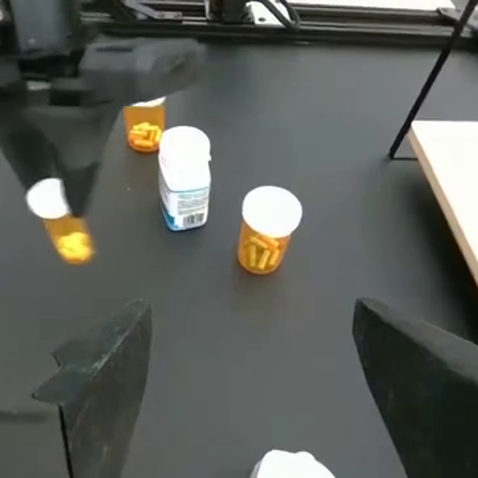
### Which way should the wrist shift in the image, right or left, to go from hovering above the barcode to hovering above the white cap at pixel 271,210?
right

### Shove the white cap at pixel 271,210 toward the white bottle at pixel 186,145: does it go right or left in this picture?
left

